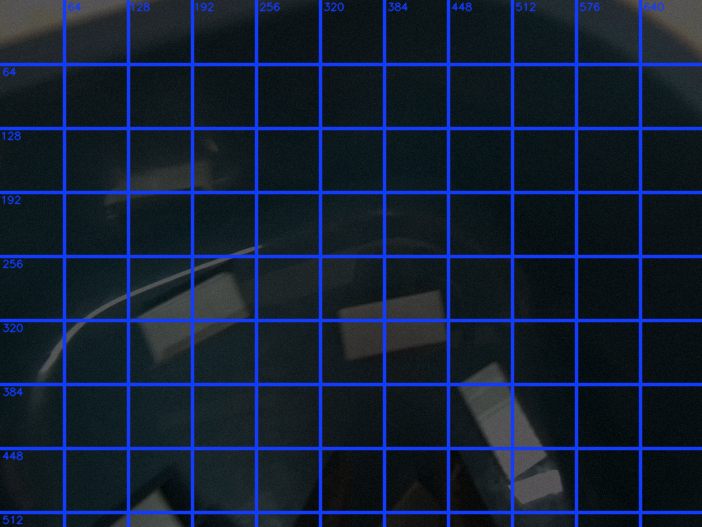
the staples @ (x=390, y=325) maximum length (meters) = 0.027
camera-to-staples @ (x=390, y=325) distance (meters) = 0.099
